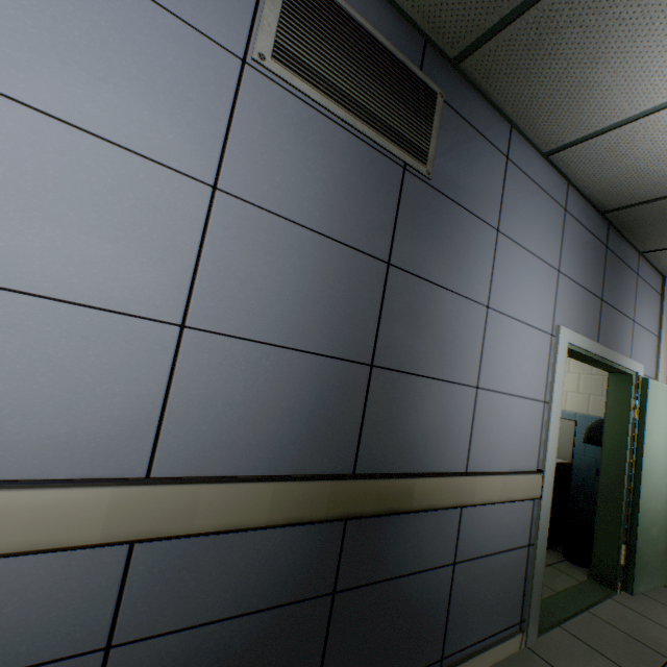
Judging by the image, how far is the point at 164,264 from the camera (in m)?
1.06

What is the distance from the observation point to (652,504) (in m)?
3.31

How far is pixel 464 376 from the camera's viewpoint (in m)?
1.89

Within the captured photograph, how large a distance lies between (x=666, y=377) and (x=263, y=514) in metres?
5.06

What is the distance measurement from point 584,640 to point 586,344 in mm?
2144

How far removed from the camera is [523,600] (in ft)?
7.38

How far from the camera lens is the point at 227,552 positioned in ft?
3.86

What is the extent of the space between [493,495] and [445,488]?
0.46 metres

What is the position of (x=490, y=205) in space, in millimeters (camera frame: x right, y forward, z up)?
(950, 2020, 773)

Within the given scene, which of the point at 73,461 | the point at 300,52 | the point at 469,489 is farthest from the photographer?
the point at 469,489

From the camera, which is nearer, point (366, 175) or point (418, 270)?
point (366, 175)

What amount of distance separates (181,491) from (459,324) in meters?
1.53

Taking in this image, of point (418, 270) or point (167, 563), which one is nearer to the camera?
point (167, 563)

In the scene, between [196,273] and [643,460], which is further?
[643,460]

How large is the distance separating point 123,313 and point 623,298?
4090mm

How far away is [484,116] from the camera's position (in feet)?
6.50

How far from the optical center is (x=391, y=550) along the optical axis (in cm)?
160

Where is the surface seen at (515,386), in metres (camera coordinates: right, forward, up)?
(1.19, 2.18, -0.34)

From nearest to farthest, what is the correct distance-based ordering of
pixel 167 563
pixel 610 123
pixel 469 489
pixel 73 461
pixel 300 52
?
pixel 73 461
pixel 167 563
pixel 300 52
pixel 469 489
pixel 610 123

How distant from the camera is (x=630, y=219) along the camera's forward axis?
2861 mm

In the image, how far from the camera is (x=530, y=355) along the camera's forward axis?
2285 mm

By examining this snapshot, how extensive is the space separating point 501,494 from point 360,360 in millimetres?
1340

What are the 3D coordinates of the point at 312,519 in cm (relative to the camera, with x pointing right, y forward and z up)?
(-8, 130, -73)
